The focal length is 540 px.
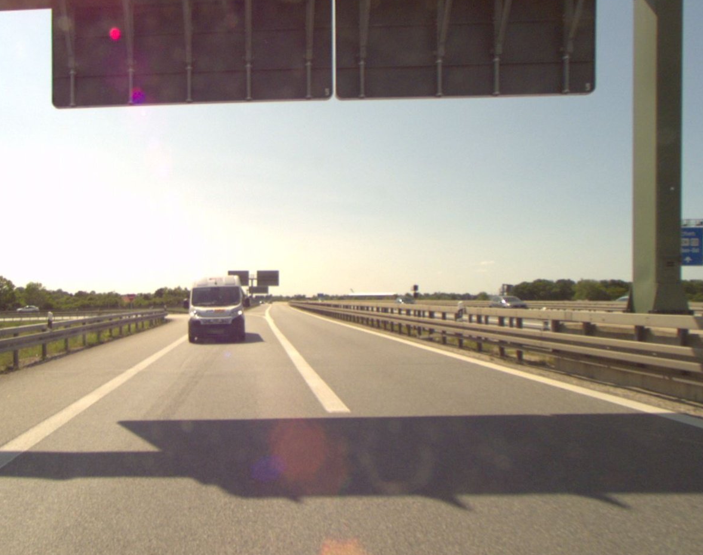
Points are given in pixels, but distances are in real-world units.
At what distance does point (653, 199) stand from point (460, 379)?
14.0 feet

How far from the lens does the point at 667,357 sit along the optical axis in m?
8.74

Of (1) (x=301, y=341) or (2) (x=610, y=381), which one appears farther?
(1) (x=301, y=341)

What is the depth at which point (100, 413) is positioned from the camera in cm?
721

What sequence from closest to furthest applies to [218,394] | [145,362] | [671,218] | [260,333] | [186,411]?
[186,411], [218,394], [671,218], [145,362], [260,333]

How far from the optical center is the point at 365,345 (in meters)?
17.8

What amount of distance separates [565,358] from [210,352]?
29.4ft

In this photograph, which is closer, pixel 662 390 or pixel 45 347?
pixel 662 390

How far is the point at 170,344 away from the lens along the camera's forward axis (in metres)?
18.3

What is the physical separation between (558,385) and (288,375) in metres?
4.88

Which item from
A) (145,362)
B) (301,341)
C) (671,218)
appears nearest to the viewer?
(671,218)

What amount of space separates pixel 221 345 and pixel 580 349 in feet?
36.8

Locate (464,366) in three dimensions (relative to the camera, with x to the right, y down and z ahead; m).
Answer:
(2.27, 2.00, 13.07)

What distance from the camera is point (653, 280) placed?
1060 centimetres

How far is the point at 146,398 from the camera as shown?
8526 mm

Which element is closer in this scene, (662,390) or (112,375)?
(662,390)

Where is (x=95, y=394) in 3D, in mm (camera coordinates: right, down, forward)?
(-4500, 2066, 8669)

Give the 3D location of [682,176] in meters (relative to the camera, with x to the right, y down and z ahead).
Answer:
(5.02, -1.57, 10.59)

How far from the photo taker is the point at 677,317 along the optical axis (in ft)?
34.4

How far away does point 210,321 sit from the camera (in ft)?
59.5

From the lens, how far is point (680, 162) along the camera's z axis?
34.7 feet

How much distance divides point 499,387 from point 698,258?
69.7 metres

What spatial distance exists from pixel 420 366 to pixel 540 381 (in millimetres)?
2530
